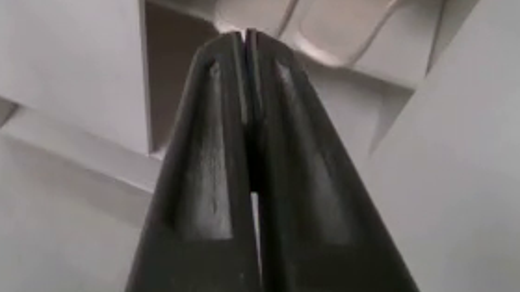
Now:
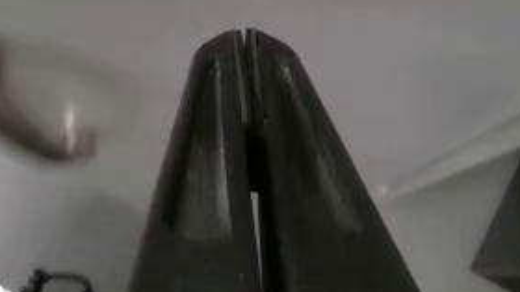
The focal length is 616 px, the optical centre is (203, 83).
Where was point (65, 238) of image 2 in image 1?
out of view
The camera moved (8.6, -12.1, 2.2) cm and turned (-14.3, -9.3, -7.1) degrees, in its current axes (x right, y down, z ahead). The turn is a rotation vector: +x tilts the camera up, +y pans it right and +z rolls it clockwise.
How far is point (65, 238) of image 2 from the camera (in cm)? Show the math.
Same point in image 1: out of view, so can't triangulate
Estimated depth ≈ 94.2 cm
